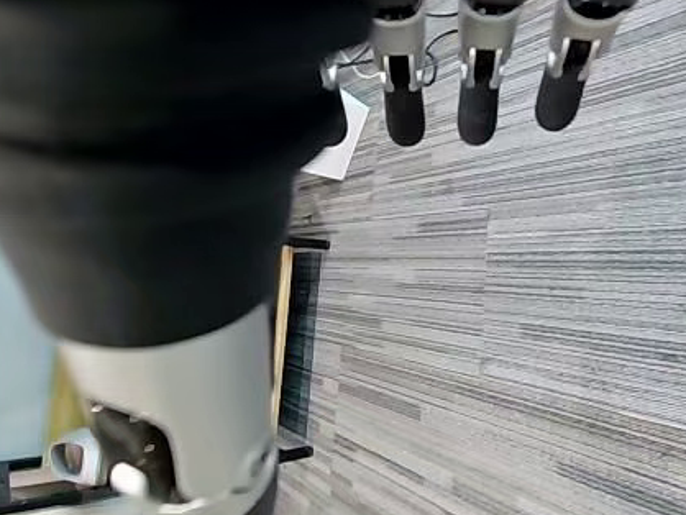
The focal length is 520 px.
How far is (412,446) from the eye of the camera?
96.9 cm

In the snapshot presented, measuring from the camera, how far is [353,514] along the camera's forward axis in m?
1.085

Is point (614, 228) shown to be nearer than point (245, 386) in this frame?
No

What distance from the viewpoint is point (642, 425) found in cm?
63.4

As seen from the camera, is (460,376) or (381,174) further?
(381,174)

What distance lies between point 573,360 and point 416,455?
37.7cm

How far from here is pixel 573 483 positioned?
2.328ft

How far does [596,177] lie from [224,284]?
745 millimetres

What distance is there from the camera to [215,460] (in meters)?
0.088

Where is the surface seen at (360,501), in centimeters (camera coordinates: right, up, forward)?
(3.8, -49.3, 107.3)

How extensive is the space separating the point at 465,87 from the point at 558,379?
0.686 metres

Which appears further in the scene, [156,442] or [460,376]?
[460,376]

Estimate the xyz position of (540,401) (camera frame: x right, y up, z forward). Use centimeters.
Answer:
(29.4, -21.3, 75.9)

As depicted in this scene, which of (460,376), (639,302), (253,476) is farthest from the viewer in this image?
(460,376)

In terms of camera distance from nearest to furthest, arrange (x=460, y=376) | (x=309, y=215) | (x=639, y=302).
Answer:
1. (x=639, y=302)
2. (x=460, y=376)
3. (x=309, y=215)

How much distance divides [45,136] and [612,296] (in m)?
0.739

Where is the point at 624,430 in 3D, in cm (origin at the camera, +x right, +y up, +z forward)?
(36.3, -22.3, 65.4)

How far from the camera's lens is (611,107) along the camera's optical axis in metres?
0.690

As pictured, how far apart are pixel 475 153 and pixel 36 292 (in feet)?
2.890

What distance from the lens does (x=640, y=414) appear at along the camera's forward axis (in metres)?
0.636

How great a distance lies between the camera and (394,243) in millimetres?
1040

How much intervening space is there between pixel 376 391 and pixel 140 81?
105.2 cm

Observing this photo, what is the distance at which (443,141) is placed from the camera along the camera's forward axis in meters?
0.947
